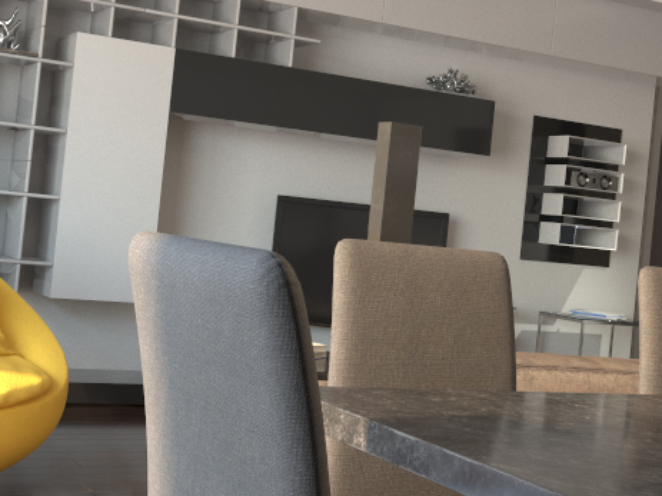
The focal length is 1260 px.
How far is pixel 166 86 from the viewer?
20.7 feet

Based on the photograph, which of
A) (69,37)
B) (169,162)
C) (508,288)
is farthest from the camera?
(169,162)

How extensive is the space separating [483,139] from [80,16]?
231cm

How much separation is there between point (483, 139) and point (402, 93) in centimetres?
59

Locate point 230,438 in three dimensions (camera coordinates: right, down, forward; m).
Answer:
(-0.08, 0.16, 1.07)

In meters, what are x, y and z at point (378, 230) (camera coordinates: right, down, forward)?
(0.13, -0.05, 3.32)

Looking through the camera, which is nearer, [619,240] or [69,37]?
[69,37]

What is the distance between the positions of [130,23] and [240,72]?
0.64 m

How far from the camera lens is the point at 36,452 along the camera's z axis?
195 inches

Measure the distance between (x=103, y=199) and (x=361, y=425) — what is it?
485 centimetres

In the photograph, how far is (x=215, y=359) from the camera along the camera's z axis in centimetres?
107

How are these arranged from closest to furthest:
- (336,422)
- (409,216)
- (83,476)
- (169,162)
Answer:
(336,422), (409,216), (83,476), (169,162)

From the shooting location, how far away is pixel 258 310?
0.98 meters

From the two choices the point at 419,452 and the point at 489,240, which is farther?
the point at 489,240

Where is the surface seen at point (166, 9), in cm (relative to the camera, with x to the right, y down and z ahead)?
(-83, -122, 645)

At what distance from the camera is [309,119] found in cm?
667

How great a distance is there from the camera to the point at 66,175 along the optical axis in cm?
614

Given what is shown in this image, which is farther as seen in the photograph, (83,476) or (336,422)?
(83,476)

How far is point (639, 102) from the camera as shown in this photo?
812 centimetres

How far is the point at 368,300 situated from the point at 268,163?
4822 mm

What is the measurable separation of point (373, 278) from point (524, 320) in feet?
18.7

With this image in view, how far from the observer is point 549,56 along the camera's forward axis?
290 inches

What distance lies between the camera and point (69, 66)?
612 cm
